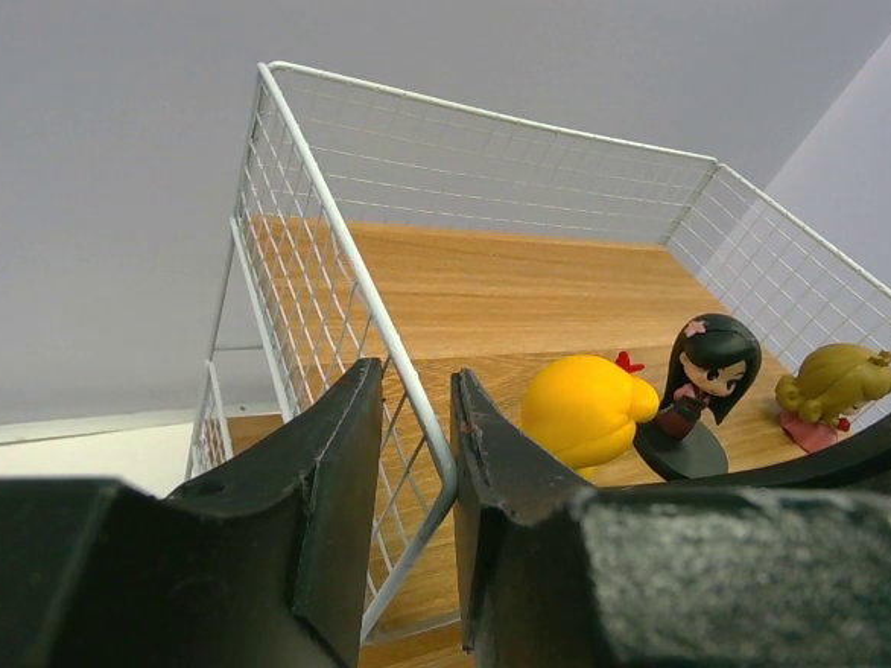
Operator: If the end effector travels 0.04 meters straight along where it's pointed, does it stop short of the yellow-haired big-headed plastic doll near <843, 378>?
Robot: yes
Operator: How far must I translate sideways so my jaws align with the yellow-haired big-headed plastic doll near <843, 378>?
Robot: It's 19.2 centimeters right.
